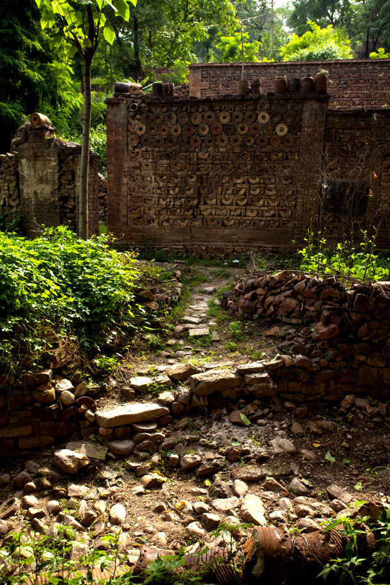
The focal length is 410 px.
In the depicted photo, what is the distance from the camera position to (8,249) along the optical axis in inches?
170

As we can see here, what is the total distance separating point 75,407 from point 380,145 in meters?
8.36

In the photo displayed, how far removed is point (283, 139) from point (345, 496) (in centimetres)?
773

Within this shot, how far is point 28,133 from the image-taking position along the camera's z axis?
9242 millimetres

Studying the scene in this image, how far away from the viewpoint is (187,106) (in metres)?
9.30

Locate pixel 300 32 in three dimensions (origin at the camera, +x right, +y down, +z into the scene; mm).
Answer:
(8157, -20054, 32031)

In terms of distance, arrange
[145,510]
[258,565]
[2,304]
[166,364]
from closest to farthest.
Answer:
[258,565] < [145,510] < [2,304] < [166,364]

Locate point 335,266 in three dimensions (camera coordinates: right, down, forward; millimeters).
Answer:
(1844, -336, 5434)

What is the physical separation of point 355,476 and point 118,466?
2.06 m

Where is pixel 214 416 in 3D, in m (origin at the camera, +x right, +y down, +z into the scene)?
(0.20, 1.26, 4.21)

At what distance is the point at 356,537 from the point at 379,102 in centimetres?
1617

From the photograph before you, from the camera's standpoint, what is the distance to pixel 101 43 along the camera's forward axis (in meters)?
20.5

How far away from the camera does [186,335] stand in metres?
5.63

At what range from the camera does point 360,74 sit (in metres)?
15.1

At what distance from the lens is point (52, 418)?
388 cm

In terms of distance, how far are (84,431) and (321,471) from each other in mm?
2196

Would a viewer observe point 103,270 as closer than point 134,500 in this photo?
No

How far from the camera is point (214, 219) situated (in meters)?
9.63

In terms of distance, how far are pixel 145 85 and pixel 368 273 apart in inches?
702

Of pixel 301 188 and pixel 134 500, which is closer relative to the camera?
pixel 134 500

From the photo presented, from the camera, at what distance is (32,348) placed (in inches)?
154

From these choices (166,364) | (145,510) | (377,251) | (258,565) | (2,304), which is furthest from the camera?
(377,251)

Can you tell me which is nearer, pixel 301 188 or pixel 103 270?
pixel 103 270
